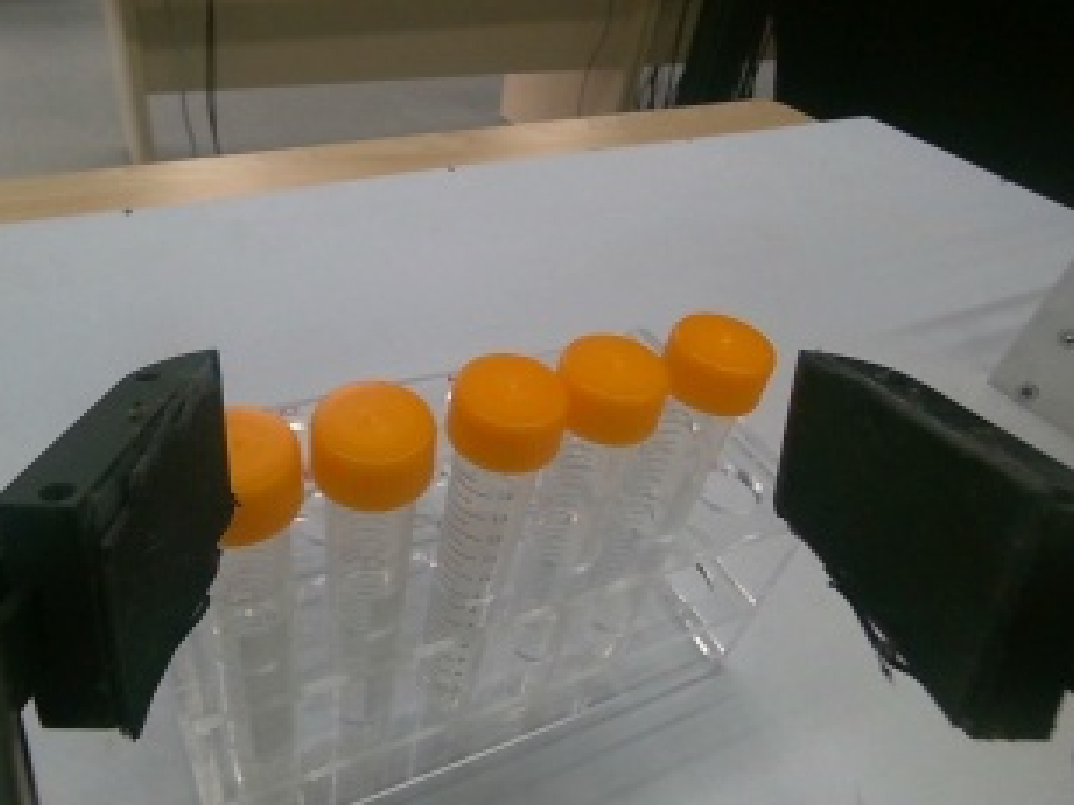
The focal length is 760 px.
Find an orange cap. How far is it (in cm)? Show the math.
Location: (372, 442)
Opposite edges: (374, 383), (374, 509)
Size in the image = 509 − 383 = 126 px
Real size ≈ 2.1 cm
Depth = focal length × real size / size in the image = 760 × 2.1 / 126 = 12.7 cm
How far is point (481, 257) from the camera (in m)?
0.407
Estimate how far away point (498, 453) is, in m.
0.131
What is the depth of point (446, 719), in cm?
19.5
